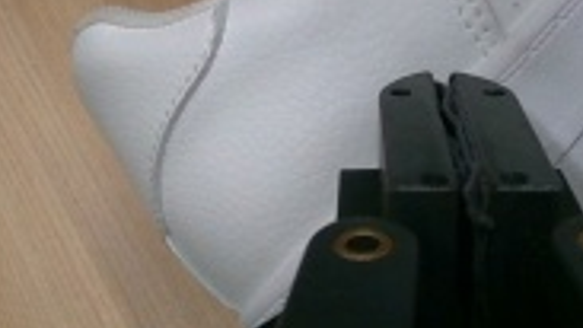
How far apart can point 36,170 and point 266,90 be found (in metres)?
0.14

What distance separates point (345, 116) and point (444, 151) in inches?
1.44

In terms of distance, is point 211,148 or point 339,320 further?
point 211,148

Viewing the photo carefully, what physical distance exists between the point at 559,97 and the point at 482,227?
0.149 ft

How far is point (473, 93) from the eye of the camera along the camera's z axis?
0.09 m

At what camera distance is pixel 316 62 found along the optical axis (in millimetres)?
114

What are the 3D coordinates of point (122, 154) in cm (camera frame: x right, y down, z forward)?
(-3.2, -0.2, 13.7)

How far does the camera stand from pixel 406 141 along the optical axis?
8.1cm

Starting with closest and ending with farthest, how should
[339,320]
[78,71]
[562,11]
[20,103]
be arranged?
[339,320], [562,11], [78,71], [20,103]

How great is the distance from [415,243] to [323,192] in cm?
4.8

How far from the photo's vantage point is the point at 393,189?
0.07 m

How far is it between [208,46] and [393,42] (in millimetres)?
32

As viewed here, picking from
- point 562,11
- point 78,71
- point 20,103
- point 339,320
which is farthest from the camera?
point 20,103

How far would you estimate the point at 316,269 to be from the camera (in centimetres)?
6.6

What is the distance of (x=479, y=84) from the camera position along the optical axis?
0.10m

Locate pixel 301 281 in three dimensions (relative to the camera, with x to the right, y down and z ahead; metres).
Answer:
(0.001, 0.011, 0.065)

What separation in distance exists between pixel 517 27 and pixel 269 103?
43 millimetres

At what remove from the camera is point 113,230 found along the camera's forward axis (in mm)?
216

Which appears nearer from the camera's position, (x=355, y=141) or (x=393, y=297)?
(x=393, y=297)

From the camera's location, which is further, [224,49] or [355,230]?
[224,49]

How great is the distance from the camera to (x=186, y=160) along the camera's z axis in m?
0.12

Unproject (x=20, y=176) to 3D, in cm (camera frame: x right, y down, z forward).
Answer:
(-8.3, 0.3, 22.9)

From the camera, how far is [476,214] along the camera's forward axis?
0.244 ft
